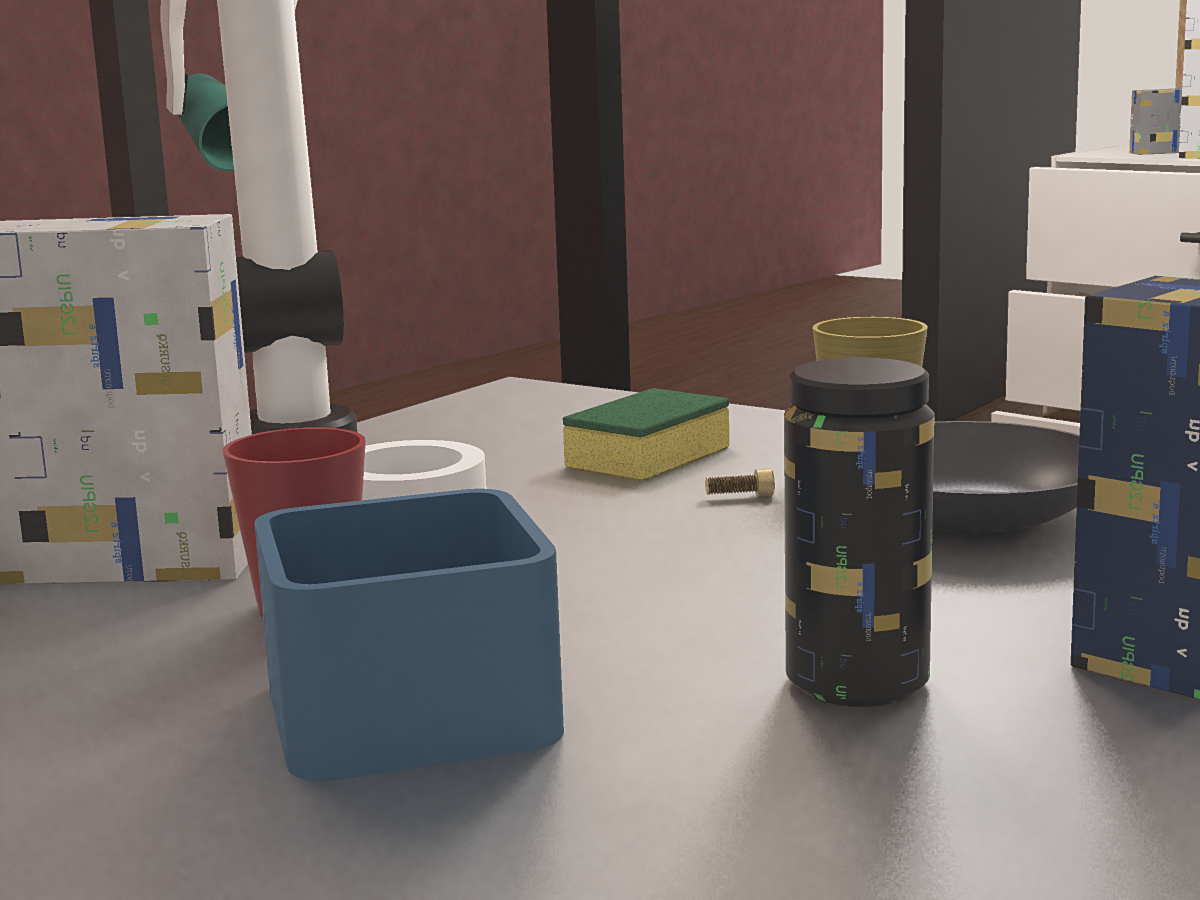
Question: What distance separates the point at (662, 260) from the camera? Answer in cm. Answer in a sentence.
Answer: I'd say 524.9 centimetres.

Question: Determine whether the bin at (409, 633) or the sponge at (646, 433) is closer to the camera. Tell me briefly.
Answer: The bin, I think.

Question: Is the bolt at (743, 484) nearer to the camera than the jar at (858, 530), or the other way round? Answer in a sentence.
Answer: The jar is the nearer one.

Question: At what distance from the camera does the point at (1116, 670) appear? Answer in cm. Answer in a sentence.
Answer: The depth is 77.9 centimetres.

Question: Which is nearer in depth, the point at (17, 24) or the point at (1117, 463)? Tell me briefly.
Answer: The point at (1117, 463).

Question: How far apart are the jar at (858, 530) and the bin at (409, 633) in real space, point to point? Answer in cm. Tell me briefly.
Answer: Close to 20.1 centimetres.

Question: Now determine: the point at (1094, 605) or the point at (587, 532), which is farther from the camera? Answer in a sentence.
Answer: The point at (587, 532) is farther.

